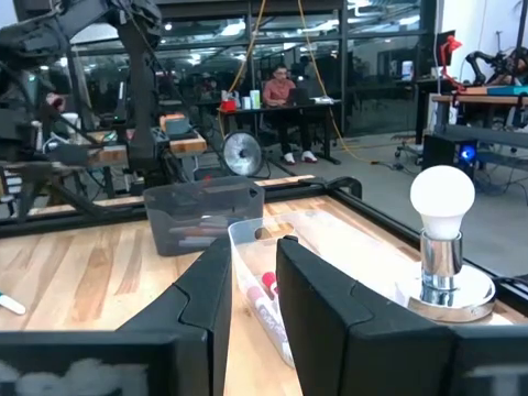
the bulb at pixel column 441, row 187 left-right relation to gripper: right
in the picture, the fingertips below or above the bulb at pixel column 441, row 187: below
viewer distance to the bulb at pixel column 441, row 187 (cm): 35.8
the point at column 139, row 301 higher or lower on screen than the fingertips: lower
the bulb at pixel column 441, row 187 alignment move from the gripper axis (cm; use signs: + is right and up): 20.6, -6.3
